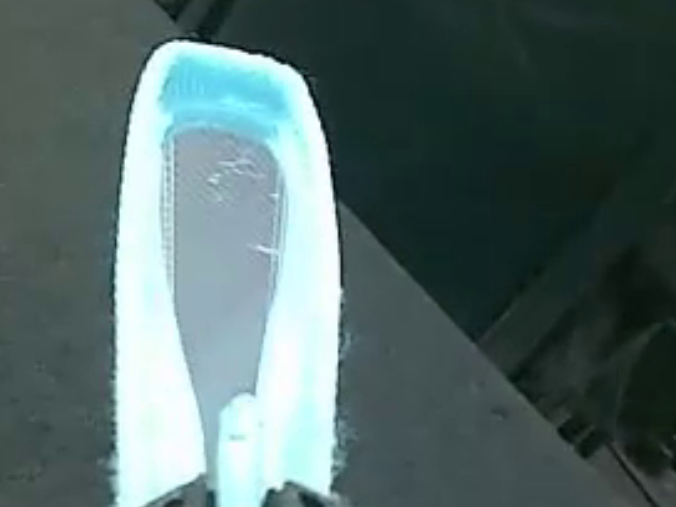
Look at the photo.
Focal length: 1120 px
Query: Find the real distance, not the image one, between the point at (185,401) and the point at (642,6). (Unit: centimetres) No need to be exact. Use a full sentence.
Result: Measured point to point, the point at (185,401) and the point at (642,6) are 56 cm apart.
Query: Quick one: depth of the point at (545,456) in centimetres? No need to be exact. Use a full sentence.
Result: From the lens, the point at (545,456) is about 46 cm away.
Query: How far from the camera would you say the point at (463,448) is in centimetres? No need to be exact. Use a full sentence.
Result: The distance between the camera and the point at (463,448) comes out to 45 cm.
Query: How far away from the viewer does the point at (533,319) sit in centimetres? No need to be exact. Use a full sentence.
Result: The point at (533,319) lies at roughly 77 cm from the camera.
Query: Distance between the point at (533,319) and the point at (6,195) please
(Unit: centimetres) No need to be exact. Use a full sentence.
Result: The actual distance between the point at (533,319) and the point at (6,195) is close to 43 cm.
